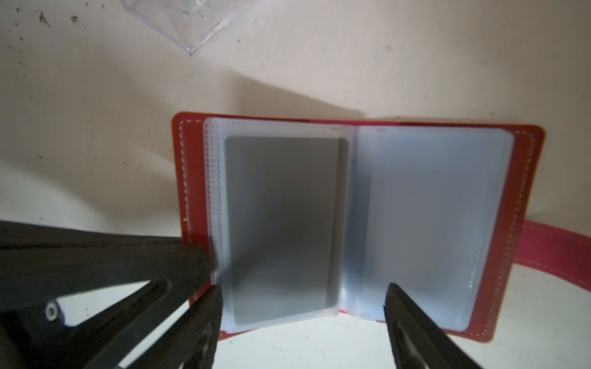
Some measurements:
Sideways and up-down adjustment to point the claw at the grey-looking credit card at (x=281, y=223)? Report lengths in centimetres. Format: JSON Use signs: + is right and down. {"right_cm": -1.0, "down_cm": -2.7}
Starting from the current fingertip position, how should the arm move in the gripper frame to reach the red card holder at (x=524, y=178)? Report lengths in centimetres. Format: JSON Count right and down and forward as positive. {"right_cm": 10.1, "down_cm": -4.7, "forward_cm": 2.2}
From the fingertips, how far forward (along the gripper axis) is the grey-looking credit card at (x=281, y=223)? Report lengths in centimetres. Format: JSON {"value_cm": 1.7}
